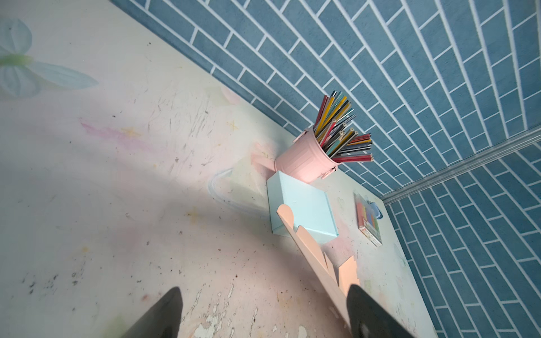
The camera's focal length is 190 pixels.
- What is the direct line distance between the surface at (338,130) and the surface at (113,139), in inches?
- 13.2 inches
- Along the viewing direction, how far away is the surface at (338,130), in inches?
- 12.8 inches
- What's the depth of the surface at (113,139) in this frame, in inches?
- 9.6 inches
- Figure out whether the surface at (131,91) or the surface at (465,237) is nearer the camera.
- The surface at (131,91)
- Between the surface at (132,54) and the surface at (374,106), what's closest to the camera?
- The surface at (132,54)
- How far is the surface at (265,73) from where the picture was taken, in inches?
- 19.1 inches
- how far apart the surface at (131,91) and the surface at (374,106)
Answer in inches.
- 23.4 inches
